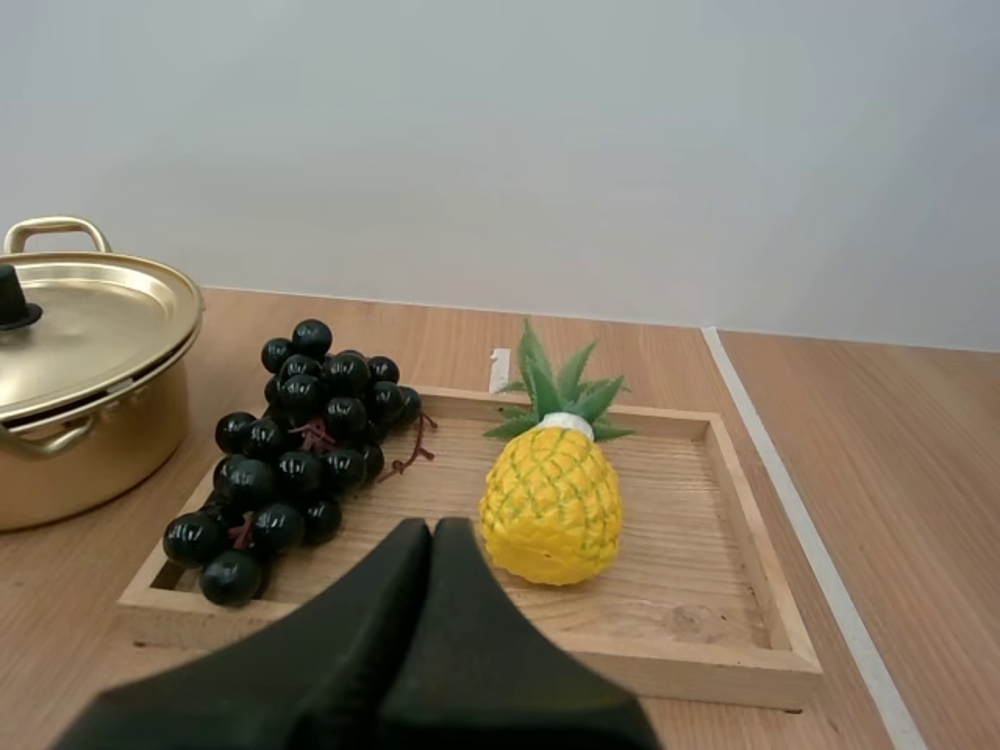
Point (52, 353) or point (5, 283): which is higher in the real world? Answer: point (5, 283)
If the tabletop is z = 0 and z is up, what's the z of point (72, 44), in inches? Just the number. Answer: 6.7
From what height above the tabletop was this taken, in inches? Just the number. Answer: 8.9
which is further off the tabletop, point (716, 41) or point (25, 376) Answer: point (716, 41)
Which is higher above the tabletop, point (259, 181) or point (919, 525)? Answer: point (259, 181)
